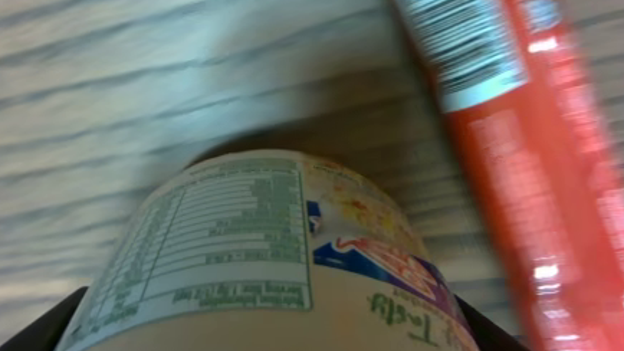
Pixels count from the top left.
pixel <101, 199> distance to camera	4.3 in
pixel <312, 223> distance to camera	2.9 in
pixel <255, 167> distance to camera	3.4 in
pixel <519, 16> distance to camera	3.6 in
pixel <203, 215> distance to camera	2.9 in
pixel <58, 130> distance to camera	4.1 in
